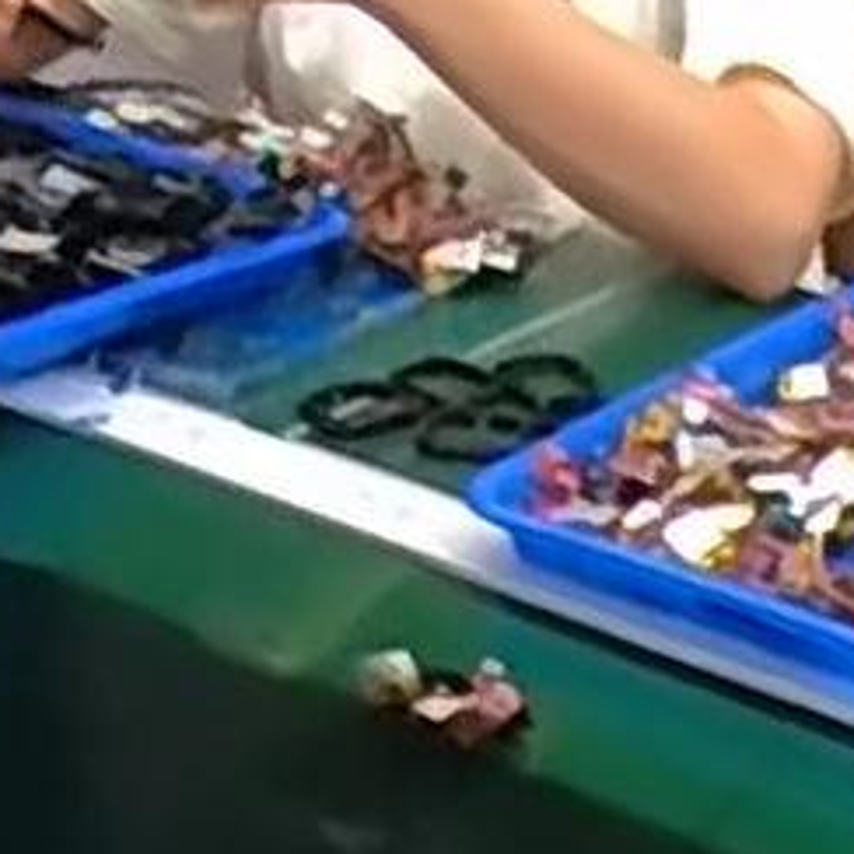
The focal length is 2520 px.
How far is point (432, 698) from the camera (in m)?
0.837
